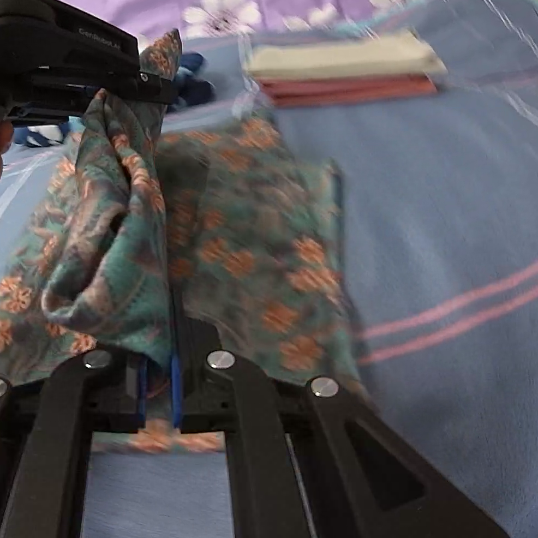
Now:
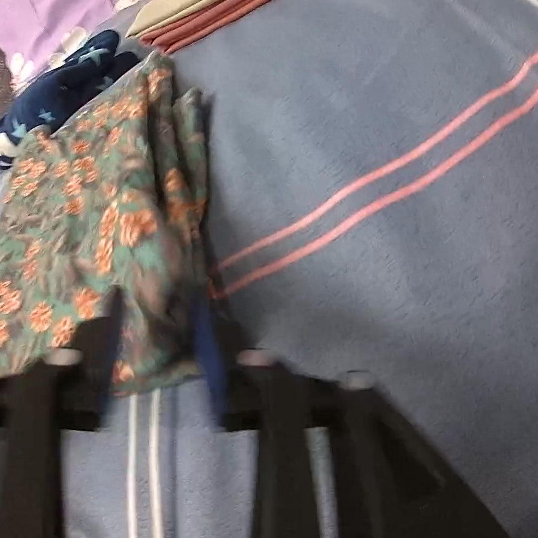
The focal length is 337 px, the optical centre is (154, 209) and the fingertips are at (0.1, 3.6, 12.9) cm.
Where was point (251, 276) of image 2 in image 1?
[384, 352]
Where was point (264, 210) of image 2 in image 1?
[396, 296]
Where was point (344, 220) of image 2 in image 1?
[458, 322]
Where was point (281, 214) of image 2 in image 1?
[409, 304]
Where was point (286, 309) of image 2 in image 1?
[412, 386]
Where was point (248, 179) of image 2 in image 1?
[382, 265]
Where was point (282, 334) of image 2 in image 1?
[407, 407]
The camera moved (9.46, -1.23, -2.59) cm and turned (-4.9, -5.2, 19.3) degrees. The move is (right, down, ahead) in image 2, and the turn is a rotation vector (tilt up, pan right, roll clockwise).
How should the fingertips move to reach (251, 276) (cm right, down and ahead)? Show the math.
Match in image 1: (384, 352)
Lens distortion: too large to triangulate
Depth: about 14.2 cm
Right of the camera: about 4.3 cm
Down from the camera: about 3.0 cm
Offset = (right, down, depth) - fingertips = (4.3, 3.0, 14.2) - (0.1, 3.6, 12.9) = (4.2, -0.6, 1.3) cm
Would closing now pinch that exact spot? maybe
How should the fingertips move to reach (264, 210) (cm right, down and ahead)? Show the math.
Match in image 1: (396, 296)
Lens distortion: too large to triangulate
Depth: about 15.3 cm
Right of the camera: about 5.2 cm
Down from the camera: about 0.0 cm
Offset = (right, down, depth) - fingertips = (5.2, 0.0, 15.3) - (0.1, 3.6, 12.9) = (5.1, -3.6, 2.4) cm
Would closing now pinch that exact spot? no
